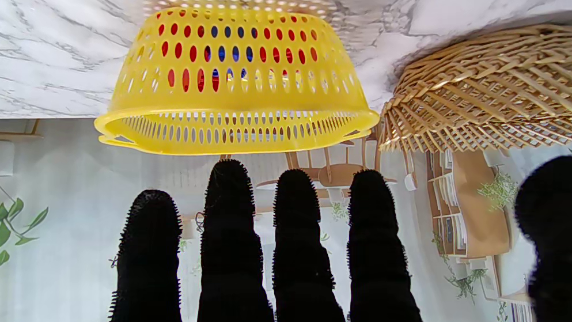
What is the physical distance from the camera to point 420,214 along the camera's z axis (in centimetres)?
90.1

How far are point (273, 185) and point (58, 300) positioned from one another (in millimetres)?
434

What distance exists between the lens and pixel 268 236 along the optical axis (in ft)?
2.21

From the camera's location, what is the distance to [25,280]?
556 millimetres

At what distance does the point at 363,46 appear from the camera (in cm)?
24.7

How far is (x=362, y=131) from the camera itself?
23.5 centimetres

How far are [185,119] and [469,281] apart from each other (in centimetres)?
97.2

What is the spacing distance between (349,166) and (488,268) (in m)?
0.57

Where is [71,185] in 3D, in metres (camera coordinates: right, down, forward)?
(-0.397, 0.045, 0.607)

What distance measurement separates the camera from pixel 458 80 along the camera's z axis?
0.735ft

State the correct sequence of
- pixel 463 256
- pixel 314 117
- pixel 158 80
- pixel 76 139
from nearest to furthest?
pixel 158 80
pixel 314 117
pixel 76 139
pixel 463 256

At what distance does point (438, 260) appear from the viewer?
2.904 feet

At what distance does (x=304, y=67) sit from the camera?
0.17 metres

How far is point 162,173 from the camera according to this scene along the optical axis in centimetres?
65.6

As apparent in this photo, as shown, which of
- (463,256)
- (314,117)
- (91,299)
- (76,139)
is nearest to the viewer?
(314,117)

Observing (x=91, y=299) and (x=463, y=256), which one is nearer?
(x=91, y=299)

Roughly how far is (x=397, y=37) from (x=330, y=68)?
95 millimetres

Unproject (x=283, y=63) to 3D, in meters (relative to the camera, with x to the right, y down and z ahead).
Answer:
(-0.001, -0.051, 0.164)

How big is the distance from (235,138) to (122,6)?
0.14 metres

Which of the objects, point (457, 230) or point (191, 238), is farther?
point (457, 230)

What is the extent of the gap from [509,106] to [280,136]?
188mm

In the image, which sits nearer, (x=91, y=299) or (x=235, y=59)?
(x=235, y=59)

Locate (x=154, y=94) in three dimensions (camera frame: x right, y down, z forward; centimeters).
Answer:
(-6.0, -3.0, 14.9)
